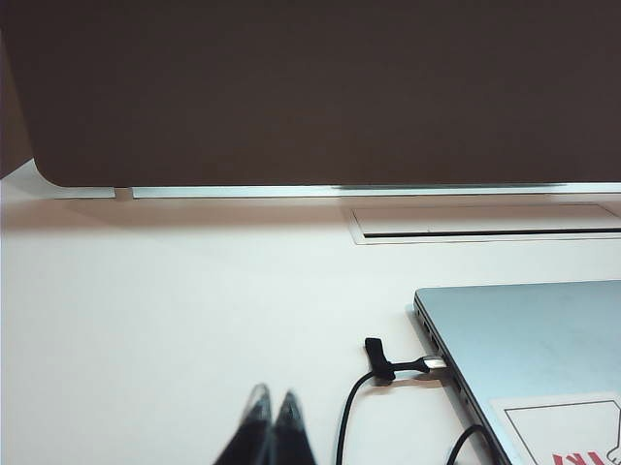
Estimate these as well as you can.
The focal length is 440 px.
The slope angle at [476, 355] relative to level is 1°.
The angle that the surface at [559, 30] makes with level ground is 85°.
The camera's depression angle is 26°.
